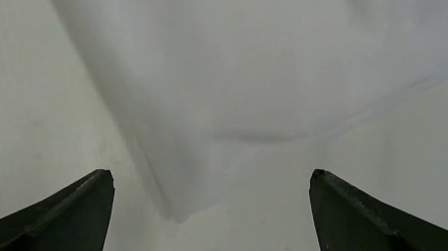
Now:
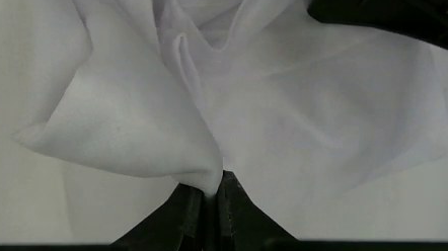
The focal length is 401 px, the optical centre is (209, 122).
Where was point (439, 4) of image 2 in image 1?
moved
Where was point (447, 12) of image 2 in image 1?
moved
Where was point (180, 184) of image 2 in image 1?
on the gripper
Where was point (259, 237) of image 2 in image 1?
on the gripper
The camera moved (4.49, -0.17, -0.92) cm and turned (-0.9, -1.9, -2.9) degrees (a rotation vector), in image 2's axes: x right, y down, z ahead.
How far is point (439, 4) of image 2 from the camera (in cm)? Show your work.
Match in image 1: it moved, so can't triangulate
Depth ≈ 16.0 cm
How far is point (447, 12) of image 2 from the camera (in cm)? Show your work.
Match in image 1: it moved, so can't triangulate
Depth ≈ 16.1 cm
